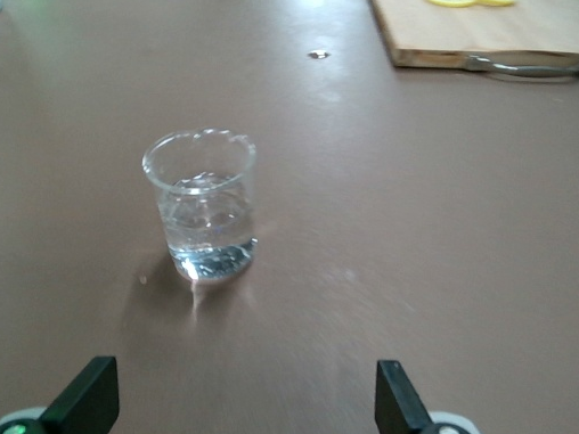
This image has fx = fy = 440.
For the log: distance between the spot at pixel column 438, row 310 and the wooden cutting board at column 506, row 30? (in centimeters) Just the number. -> 33.8
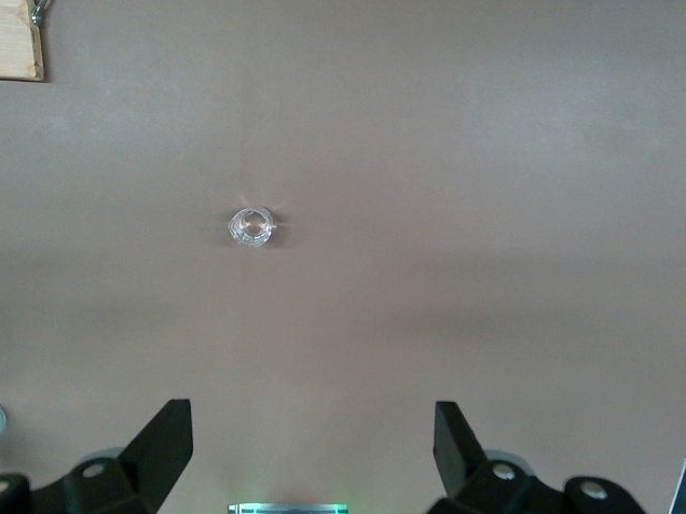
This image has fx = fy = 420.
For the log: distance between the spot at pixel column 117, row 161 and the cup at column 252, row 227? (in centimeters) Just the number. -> 19.3
